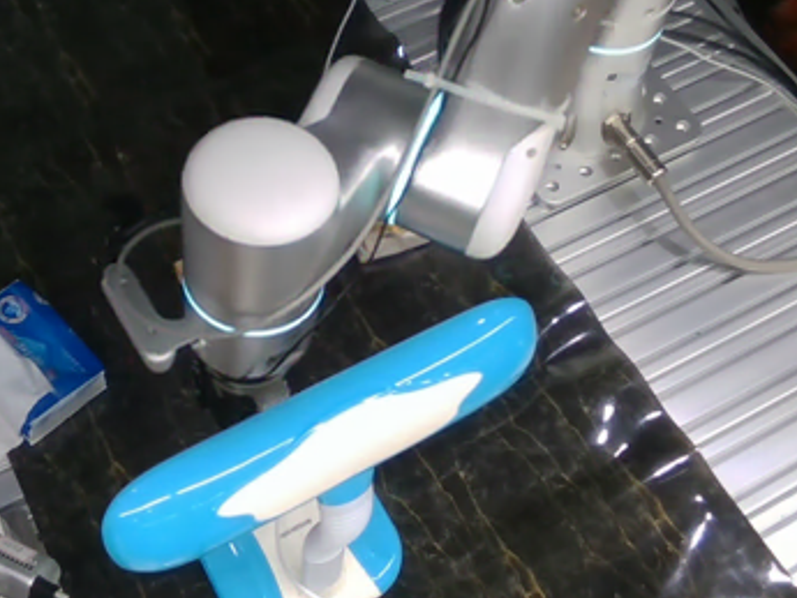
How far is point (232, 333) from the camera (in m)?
0.738
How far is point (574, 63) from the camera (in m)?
0.658
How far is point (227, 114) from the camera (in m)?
0.617
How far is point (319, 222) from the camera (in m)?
0.636
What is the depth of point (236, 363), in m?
0.758
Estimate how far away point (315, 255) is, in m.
0.666
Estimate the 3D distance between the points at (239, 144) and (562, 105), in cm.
21.5
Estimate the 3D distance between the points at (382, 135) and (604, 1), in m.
0.157
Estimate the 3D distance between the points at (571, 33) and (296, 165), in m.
0.187
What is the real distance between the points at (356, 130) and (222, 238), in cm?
11.6
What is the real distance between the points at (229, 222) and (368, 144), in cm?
11.4
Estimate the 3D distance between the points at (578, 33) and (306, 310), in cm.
25.1
